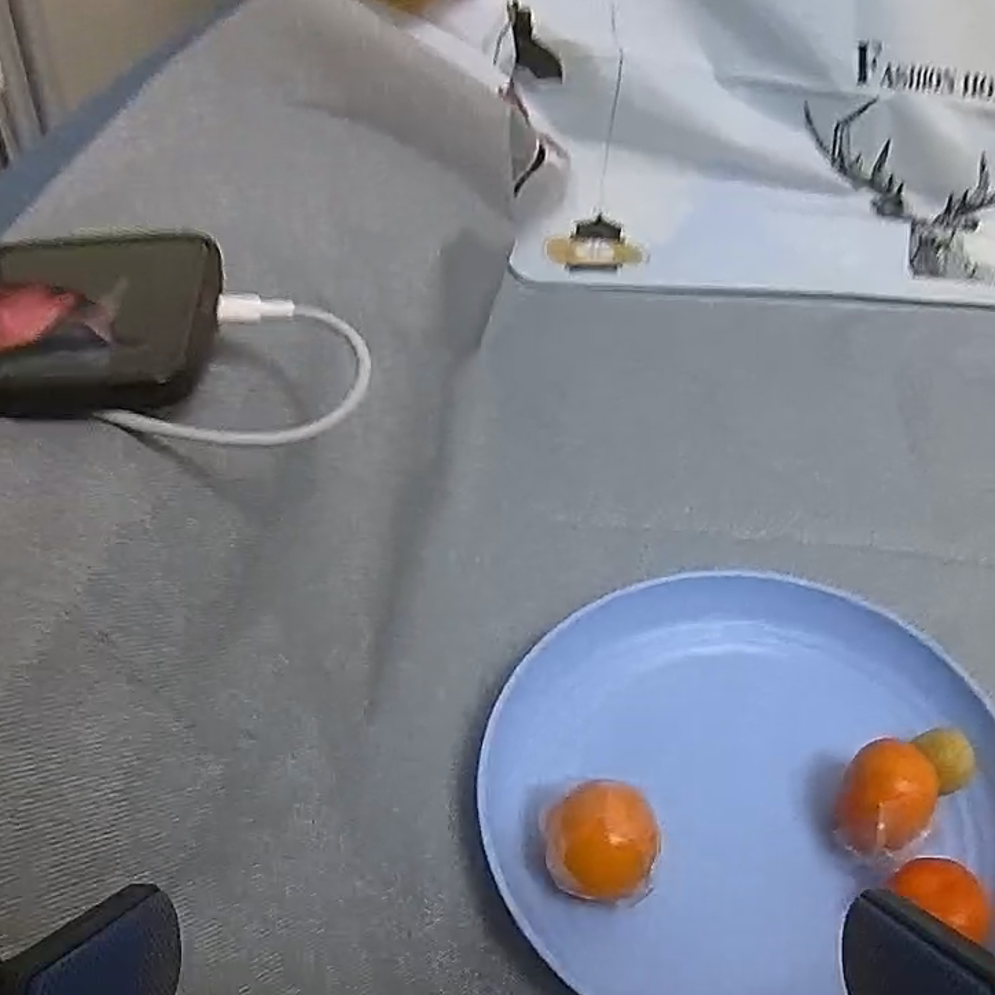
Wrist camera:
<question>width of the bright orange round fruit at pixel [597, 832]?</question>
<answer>3.6 cm</answer>
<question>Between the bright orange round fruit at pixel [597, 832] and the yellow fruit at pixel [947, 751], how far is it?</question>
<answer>13.4 cm</answer>
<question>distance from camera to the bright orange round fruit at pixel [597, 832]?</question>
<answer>30.7 cm</answer>
